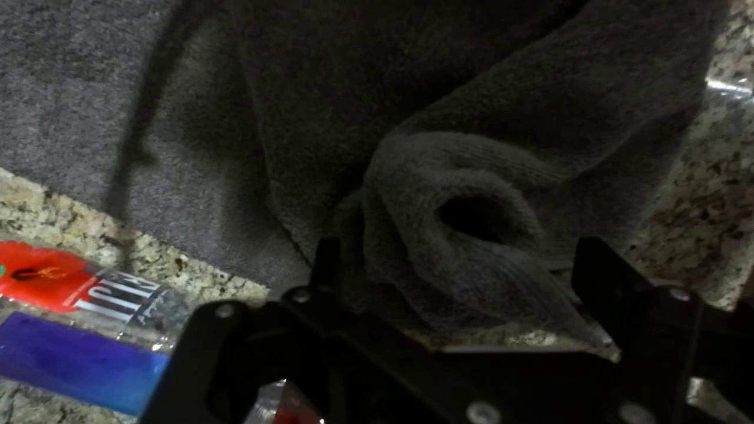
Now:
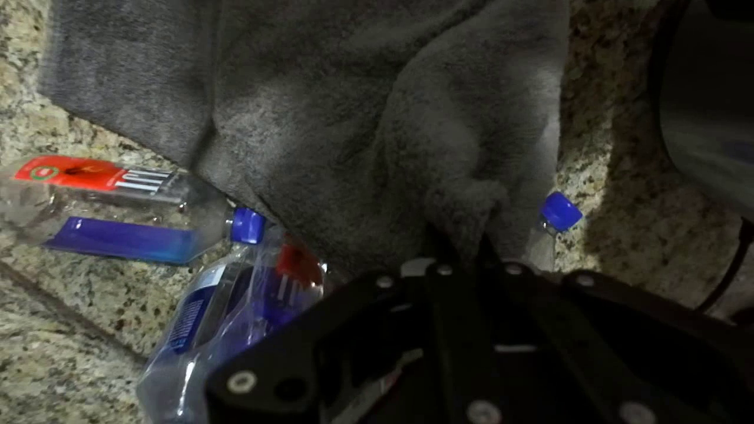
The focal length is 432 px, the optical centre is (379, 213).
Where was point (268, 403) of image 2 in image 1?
on the gripper
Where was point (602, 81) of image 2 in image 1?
[719, 278]
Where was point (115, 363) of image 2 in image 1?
out of view
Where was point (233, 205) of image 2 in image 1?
hidden
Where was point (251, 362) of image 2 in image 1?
on the gripper
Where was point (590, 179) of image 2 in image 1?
hidden
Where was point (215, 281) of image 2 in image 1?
out of view
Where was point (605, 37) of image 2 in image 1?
[736, 231]
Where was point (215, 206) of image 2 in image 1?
hidden
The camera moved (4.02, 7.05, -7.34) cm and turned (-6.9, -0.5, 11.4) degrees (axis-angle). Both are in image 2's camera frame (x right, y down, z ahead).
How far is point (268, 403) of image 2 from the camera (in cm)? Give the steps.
Match in image 1: it moves with the camera, so can't triangulate
Depth by eye ~ 8.2 cm
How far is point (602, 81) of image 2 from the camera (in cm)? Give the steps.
Match in image 1: (719, 278)
Lens distortion: small
With the camera's turn undone = (719, 278) rotated by (6.9, 0.5, -11.4) degrees = (726, 157)
Shift in x = 726 - 602 = 124 px
Pixels from centre = 726 - 379 = 347 px
Depth = (focal length * move right - pixels from centre * move ahead) / shift = (432 * 4.02 - 347 * (-7.34)) / 124 = (1736.64 - (-2546.98)) / 124 = 4283.62 / 124 = 34.5 cm
